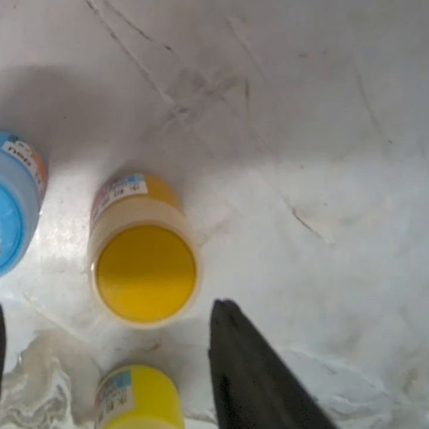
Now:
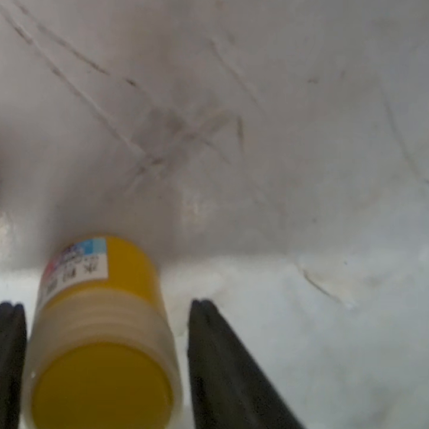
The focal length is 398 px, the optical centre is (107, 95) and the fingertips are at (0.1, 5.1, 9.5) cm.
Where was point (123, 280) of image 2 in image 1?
[159, 195]
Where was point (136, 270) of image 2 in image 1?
[166, 189]
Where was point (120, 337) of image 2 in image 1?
[161, 223]
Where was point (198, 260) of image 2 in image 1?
[211, 193]
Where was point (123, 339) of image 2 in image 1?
[162, 224]
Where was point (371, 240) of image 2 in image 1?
[346, 186]
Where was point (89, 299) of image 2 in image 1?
[136, 203]
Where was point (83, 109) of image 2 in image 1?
[131, 66]
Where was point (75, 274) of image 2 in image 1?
[124, 191]
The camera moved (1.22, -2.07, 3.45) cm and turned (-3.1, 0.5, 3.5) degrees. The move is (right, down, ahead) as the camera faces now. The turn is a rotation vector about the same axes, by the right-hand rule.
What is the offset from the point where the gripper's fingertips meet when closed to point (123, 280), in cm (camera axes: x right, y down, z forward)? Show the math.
In image 1: (159, 195)
Lens distortion: small
Without the rotation = (159, 195) rotated by (3.1, -0.5, -3.5) degrees = (160, 169)
Disparity in y = 169 - 280 = -111 px
Pixels from centre = 169 - 95 = 74 px
Depth = (focal length * move down - pixels from centre * move ahead) / disparity = (398 * (-2.07) - 74 * 3.45) / (-111) = (-823.86 - 255.3) / (-111) = -1079.16 / (-111) = 9.7 cm
Right of the camera ≈ 0.4 cm
Down from the camera ≈ 4.2 cm
Offset = (right, down, depth) - fingertips = (0.4, 4.2, 9.7) - (0.1, 5.1, 9.5) = (0.3, -0.9, 0.2) cm
Between the fingers? maybe
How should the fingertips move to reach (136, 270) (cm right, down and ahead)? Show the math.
In image 1: (166, 189)
Lens distortion: small
Without the rotation = (166, 189) rotated by (3.1, -0.5, -3.5) degrees = (167, 163)
Disparity in y = 163 - 270 = -107 px
Pixels from centre = 163 - 95 = 68 px
Depth = (focal length * move down - pixels from centre * move ahead) / disparity = (398 * (-2.07) - 68 * 3.45) / (-107) = (-823.86 - 234.6) / (-107) = -1058.46 / (-107) = 9.9 cm
Right of the camera ≈ 0.7 cm
Down from the camera ≈ 4.1 cm
Offset = (right, down, depth) - fingertips = (0.7, 4.1, 9.9) - (0.1, 5.1, 9.5) = (0.6, -1.0, 0.4) cm
Between the fingers? maybe
